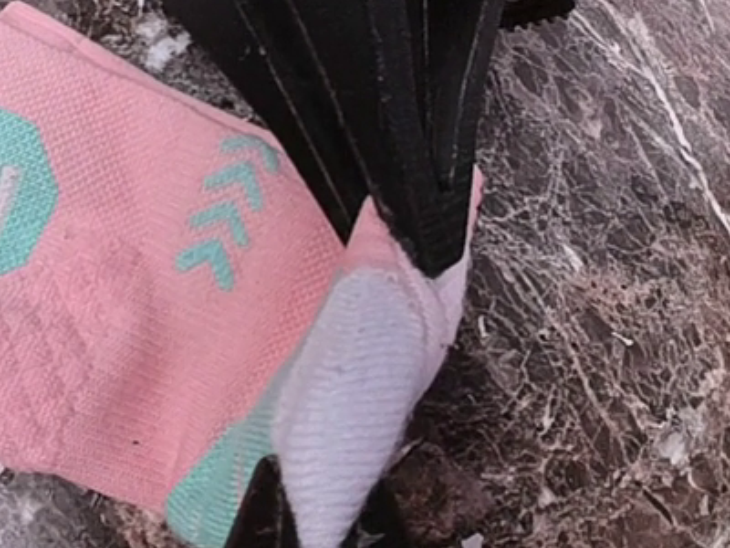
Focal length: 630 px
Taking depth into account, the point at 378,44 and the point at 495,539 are 5 in apart.
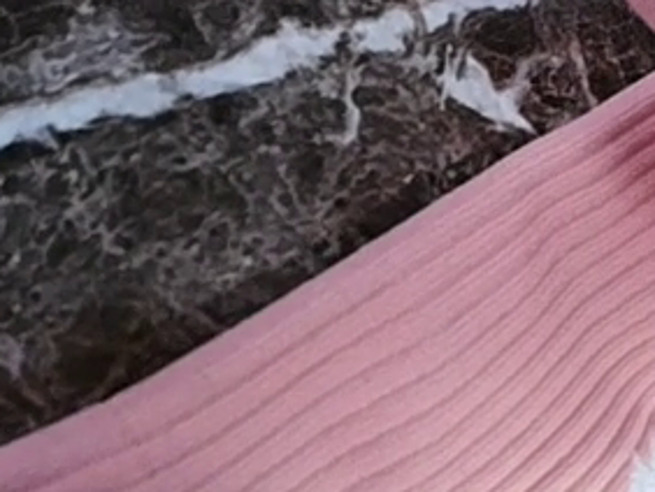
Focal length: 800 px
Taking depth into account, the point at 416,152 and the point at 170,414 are 2 in apart.
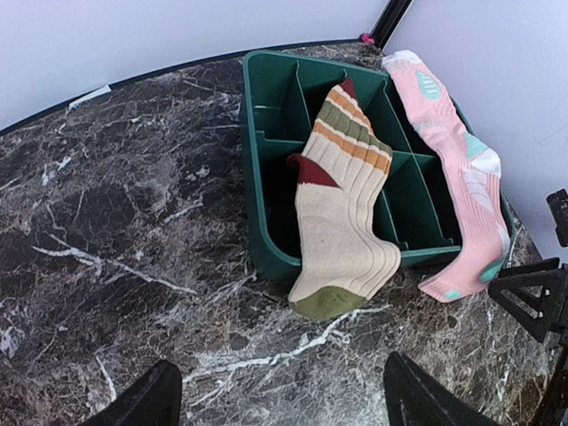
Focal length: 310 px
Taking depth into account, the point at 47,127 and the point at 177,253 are 9 in apart.
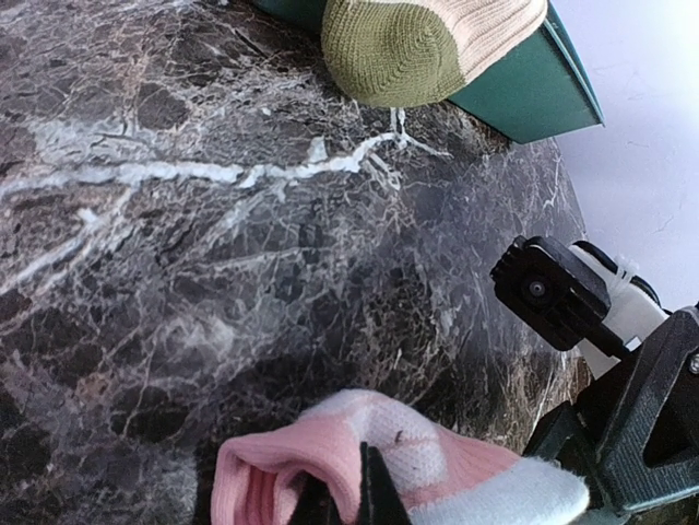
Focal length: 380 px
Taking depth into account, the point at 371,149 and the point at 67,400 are 6 in apart.
